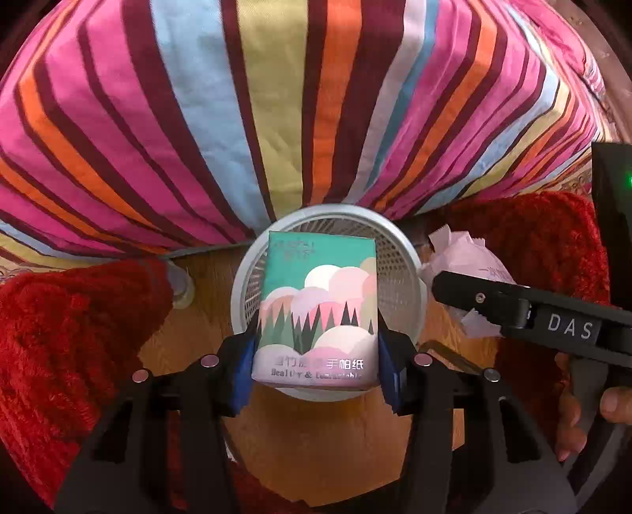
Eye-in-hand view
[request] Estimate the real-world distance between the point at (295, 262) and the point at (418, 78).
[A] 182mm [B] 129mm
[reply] B
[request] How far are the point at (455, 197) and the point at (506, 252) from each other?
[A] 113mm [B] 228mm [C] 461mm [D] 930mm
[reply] A
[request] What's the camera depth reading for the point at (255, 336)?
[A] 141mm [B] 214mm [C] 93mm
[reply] C
